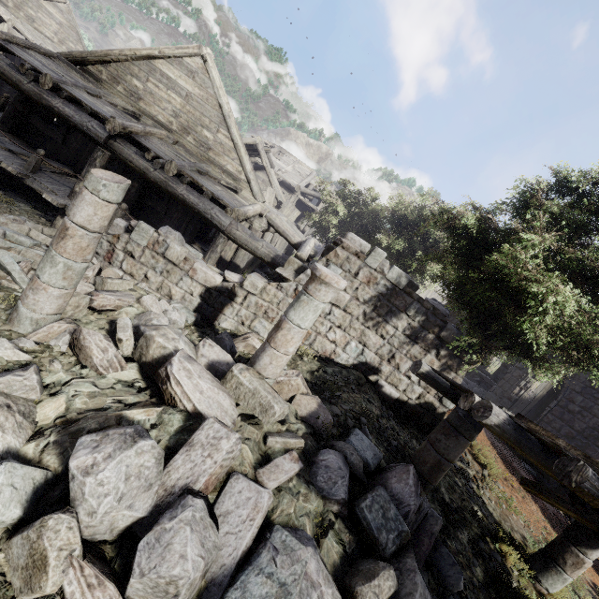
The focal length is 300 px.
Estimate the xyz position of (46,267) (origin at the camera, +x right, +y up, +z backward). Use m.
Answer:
(-3.67, 0.47, -4.34)

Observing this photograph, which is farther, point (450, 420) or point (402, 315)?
point (402, 315)

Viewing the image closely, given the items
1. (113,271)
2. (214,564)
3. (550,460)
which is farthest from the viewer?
(113,271)

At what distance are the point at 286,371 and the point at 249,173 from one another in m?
8.23

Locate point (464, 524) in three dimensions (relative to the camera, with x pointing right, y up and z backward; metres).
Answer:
(3.34, -4.55, -6.05)

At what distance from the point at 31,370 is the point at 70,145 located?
10753mm

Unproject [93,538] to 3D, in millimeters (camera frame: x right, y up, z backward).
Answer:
(-1810, -2097, -2627)

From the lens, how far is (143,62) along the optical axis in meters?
10.5

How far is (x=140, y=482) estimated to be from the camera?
2.81 meters

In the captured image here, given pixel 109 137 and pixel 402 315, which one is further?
pixel 109 137

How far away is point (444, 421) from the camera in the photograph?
5.36 metres

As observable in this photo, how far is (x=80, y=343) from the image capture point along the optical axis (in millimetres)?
4500

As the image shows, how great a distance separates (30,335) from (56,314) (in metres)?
0.44

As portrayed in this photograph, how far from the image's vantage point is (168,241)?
22.6ft

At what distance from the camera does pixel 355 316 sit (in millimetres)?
7430

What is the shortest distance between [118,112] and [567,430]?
19596 millimetres

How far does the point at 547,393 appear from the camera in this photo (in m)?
13.9

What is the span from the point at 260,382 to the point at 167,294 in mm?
3975

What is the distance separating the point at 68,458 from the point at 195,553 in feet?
5.73

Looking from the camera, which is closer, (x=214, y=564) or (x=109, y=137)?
(x=214, y=564)

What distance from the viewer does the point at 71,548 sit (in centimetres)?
228

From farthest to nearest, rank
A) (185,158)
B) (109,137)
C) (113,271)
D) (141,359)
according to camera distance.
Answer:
(185,158) > (109,137) > (113,271) > (141,359)

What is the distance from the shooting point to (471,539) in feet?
19.1
